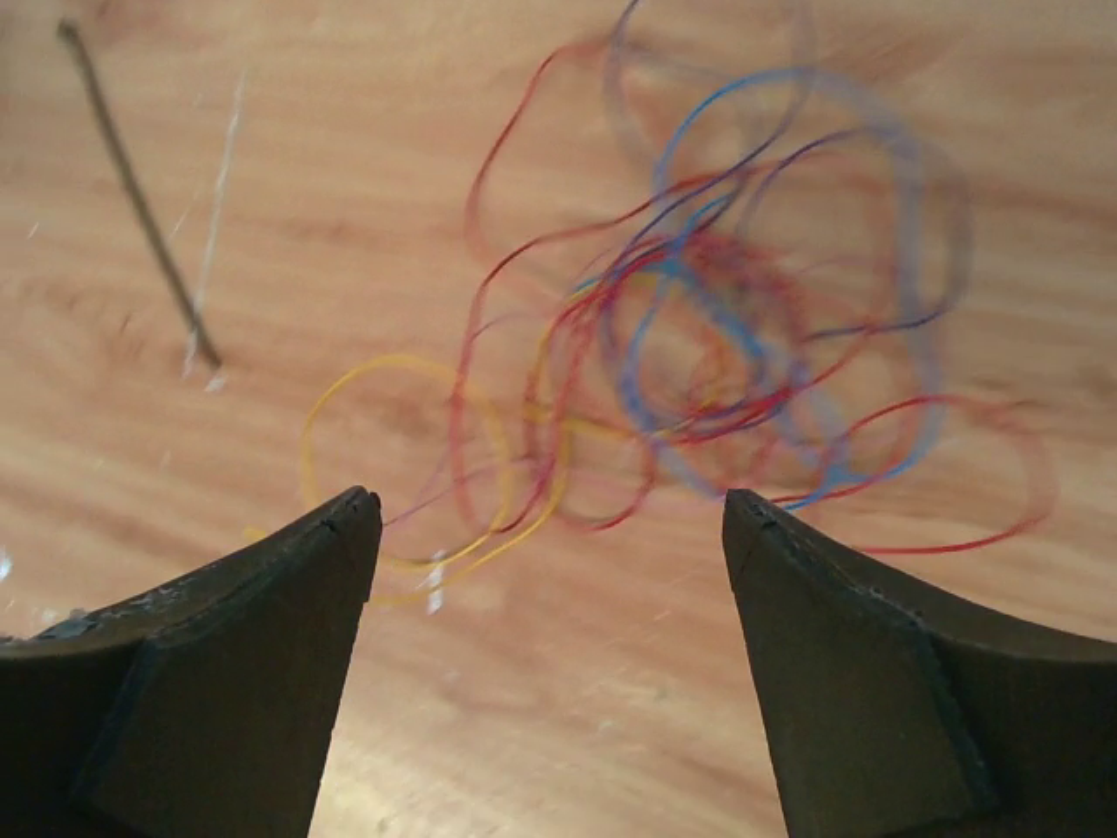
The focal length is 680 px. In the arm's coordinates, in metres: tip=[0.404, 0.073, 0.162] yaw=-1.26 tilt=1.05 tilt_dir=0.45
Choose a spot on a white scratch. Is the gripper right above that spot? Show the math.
White scratch: pixel (238, 95)
Spot straight below the gripper: (622, 516)
Gap right in the picture ≈ -0.206 m
Gap up in the picture ≈ 0.229 m
Picture right, in the arm's axes = (cos(yaw), sin(yaw)) = (cos(-1.26), sin(-1.26)) = (0.306, -0.952)
Picture up, in the arm's axes = (-sin(yaw), cos(yaw)) = (0.952, 0.306)
Move = gap right × picture right + gap up × picture up = -0.206 × (0.306, -0.952) + 0.229 × (0.952, 0.306) = (0.155, 0.266) m
New position = tip + move = (0.404, 0.073) + (0.155, 0.266) = (0.559, 0.339) m
Length of the move = √(0.155² + 0.266²) = 0.308 m
Lined up (within 0.02 m)? 0.308 ≥ 0.02, so no
